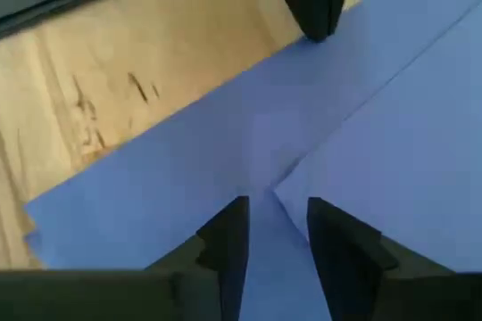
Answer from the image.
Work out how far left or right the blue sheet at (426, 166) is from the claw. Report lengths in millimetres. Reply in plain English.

The arm's lateral step to align the jaws with the blue sheet at (426, 166) is 67 millimetres right.

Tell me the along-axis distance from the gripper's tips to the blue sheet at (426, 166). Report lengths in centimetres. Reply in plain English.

The remaining forward travel before the fingers are even with the blue sheet at (426, 166) is 2.7 centimetres.

